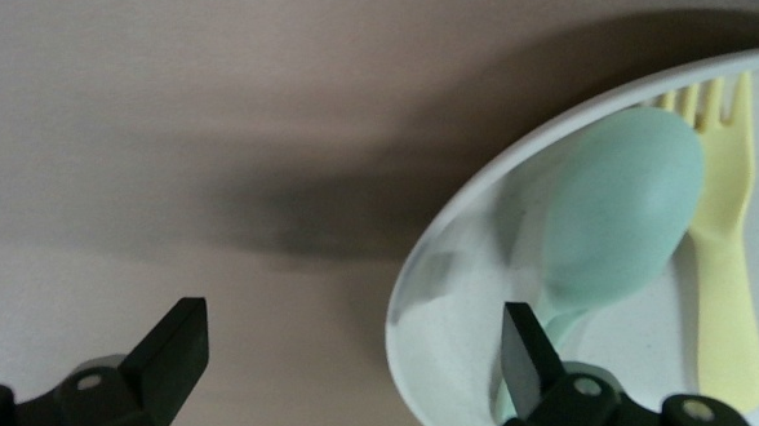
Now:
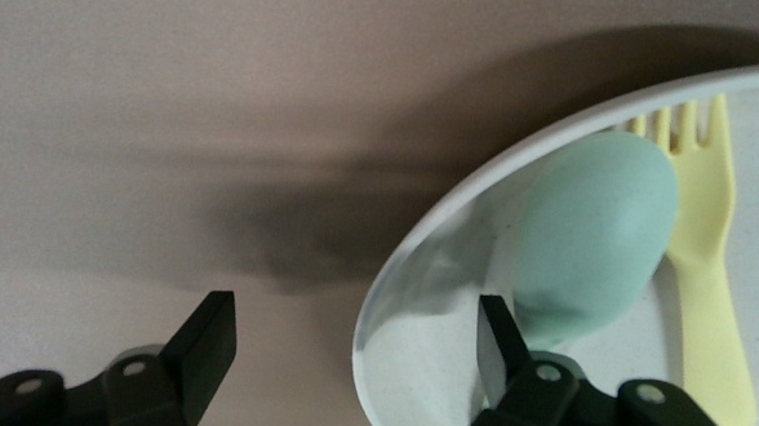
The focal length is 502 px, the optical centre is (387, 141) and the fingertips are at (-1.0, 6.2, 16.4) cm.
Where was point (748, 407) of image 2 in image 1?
[758, 383]
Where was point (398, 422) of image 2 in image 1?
[423, 393]
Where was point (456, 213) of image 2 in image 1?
[488, 189]
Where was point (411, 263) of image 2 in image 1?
[441, 242]
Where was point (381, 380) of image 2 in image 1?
[409, 349]
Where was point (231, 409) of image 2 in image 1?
[248, 385]
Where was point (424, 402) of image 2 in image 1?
[447, 373]
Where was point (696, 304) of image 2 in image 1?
[713, 280]
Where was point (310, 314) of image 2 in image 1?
[335, 289]
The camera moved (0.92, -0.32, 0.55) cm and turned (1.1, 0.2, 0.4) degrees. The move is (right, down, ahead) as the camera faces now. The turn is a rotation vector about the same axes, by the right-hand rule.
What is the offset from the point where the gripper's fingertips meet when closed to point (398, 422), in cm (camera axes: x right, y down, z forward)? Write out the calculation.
In image 1: (423, 393)
Lens distortion: small
Without the rotation = (423, 393) rotated by (-1.1, -0.2, -0.4) degrees = (423, 405)
Disparity in x = 423 - 398 = 25 px
Pixels from centre = 423 - 387 = 36 px
Depth = (focal length * move right - pixels from centre * move ahead) / disparity = (502 * 0.92 - 36 * 0.55) / 25 = (461.84 - 19.8) / 25 = 442.04 / 25 = 17.7 cm
Right of the camera = (x - centre x) * depth / focal length = (398 - 387) * 17.7 / 502 = 0.4 cm
Down from the camera = (y - centre y) * depth / focal length = (422 - 141) * 17.7 / 502 = 9.9 cm
Offset = (right, down, depth) - fingertips = (0.4, 9.9, 17.7) - (-1.0, 6.2, 16.4) = (1.4, 3.7, 1.3) cm
Between the fingers? no
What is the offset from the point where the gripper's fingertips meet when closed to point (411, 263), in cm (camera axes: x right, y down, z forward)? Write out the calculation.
In image 1: (441, 242)
Lens distortion: small
Without the rotation = (441, 242) rotated by (-1.1, -0.2, -0.4) degrees = (440, 252)
Disparity in x = 440 - 411 = 29 px
Pixels from centre = 440 - 387 = 53 px
Depth = (focal length * move right - pixels from centre * move ahead) / disparity = (502 * 0.92 - 53 * 0.55) / 29 = (461.84 - 29.15) / 29 = 432.69 / 29 = 14.9 cm
Right of the camera = (x - centre x) * depth / focal length = (411 - 387) * 14.9 / 502 = 0.7 cm
Down from the camera = (y - centre y) * depth / focal length = (263 - 141) * 14.9 / 502 = 3.6 cm
Offset = (right, down, depth) - fingertips = (0.7, 3.6, 14.9) - (-1.0, 6.2, 16.4) = (1.7, -2.6, -1.5) cm
Between the fingers? no
